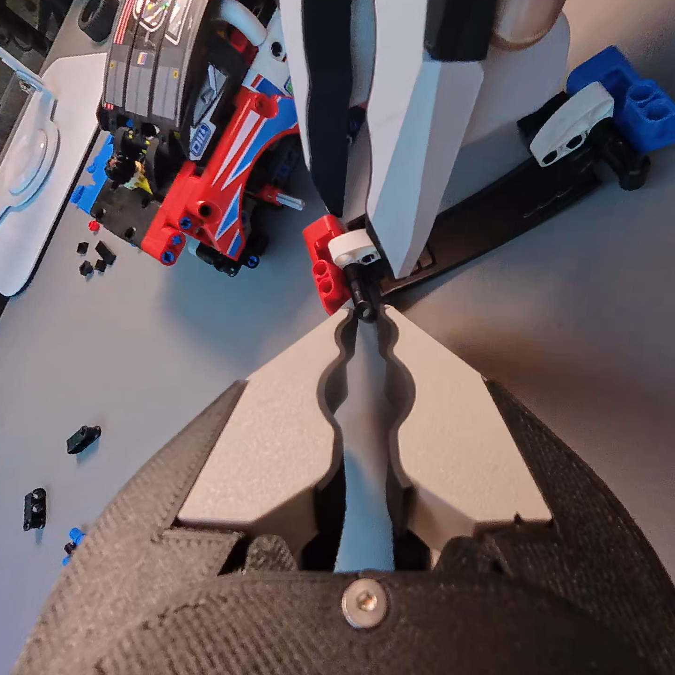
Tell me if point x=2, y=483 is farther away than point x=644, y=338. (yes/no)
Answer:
Yes
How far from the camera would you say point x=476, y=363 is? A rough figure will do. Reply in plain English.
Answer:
Maybe 13 centimetres.
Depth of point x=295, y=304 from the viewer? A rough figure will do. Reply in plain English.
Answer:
18 centimetres.
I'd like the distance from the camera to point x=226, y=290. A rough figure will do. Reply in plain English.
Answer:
About 21 centimetres from the camera.
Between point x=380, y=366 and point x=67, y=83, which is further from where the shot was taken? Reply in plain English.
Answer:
I think point x=67, y=83.
